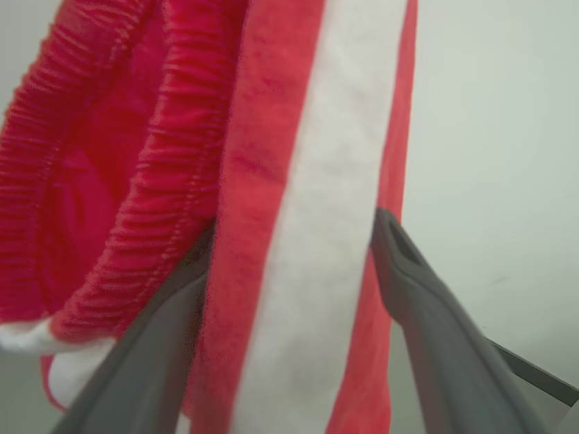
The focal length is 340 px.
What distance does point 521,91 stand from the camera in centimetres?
59.2

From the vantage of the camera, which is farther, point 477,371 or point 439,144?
point 439,144

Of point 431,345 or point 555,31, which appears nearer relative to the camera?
point 431,345

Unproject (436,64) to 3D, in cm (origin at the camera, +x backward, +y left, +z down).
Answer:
(-66.7, -27.9, -28.9)

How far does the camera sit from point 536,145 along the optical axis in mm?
598

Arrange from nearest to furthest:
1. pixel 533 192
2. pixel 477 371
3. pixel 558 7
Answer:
1. pixel 477 371
2. pixel 558 7
3. pixel 533 192

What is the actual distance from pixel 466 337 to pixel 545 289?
29.48 inches

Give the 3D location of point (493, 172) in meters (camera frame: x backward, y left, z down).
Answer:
(-0.652, -0.384, -0.083)

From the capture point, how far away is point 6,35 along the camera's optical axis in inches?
19.56

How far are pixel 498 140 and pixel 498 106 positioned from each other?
5.9 centimetres

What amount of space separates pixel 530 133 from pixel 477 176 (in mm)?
111

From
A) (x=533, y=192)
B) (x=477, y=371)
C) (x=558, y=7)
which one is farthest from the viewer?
(x=533, y=192)

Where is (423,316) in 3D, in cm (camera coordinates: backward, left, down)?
(-7.2, -2.8, 2.1)

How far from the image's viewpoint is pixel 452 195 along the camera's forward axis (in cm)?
71.1

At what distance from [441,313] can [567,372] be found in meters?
0.846

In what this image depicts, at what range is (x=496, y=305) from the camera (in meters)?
0.717

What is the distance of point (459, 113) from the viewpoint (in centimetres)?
66.3

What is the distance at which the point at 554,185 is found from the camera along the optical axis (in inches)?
23.47

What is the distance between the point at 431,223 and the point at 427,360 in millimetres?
744

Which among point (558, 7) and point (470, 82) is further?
point (470, 82)

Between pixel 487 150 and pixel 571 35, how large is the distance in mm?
205

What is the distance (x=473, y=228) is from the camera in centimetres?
70.3

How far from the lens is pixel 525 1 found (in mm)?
555
